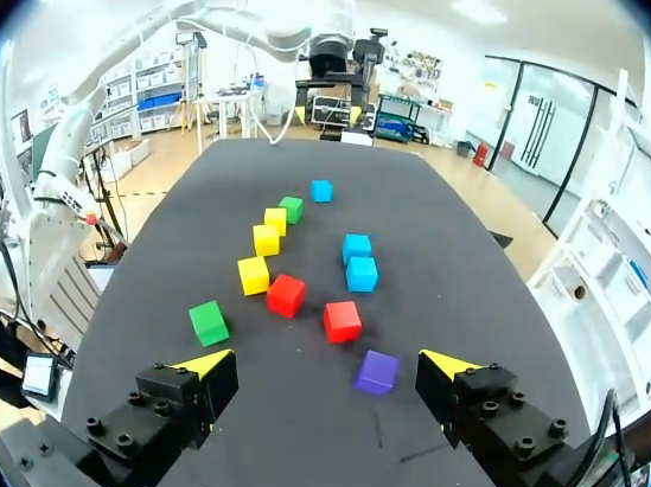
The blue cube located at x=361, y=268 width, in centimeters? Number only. 3.5
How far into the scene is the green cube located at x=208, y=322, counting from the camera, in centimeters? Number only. 20.7
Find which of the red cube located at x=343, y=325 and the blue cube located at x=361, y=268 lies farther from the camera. blue cube
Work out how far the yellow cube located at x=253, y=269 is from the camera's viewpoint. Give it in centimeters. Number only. 26.4
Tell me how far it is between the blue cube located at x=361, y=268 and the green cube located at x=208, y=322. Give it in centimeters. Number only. 17.6
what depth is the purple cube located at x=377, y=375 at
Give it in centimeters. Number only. 19.8
